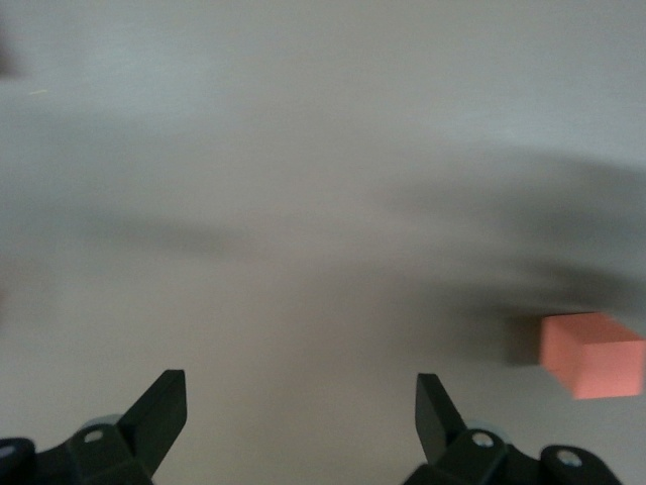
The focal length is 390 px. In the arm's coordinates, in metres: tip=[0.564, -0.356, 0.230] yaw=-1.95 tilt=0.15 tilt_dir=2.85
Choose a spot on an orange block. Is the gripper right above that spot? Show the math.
Orange block: at (591, 354)
Going straight down, the gripper lands at: (312, 253)
Error right in the image: about 0.252 m
Error up in the image: about -0.081 m
Image right, in the arm's axes = (cos(yaw), sin(yaw)) = (cos(-1.95), sin(-1.95)) = (-0.370, -0.929)
Image up, in the arm's axes = (-sin(yaw), cos(yaw)) = (0.929, -0.370)
Move = error right * image right + error up * image up = 0.252 * (-0.370, -0.929) + (-0.081) * (0.929, -0.370) = (-0.168, -0.204) m
Goal = tip + move = (0.564, -0.356) + (-0.168, -0.204) = (0.396, -0.560) m
Length of the move = sqrt((-0.168)^2 + (-0.204)^2) = 0.264 m
Lined up (within 0.02 m)? 0.264 >= 0.02, so no
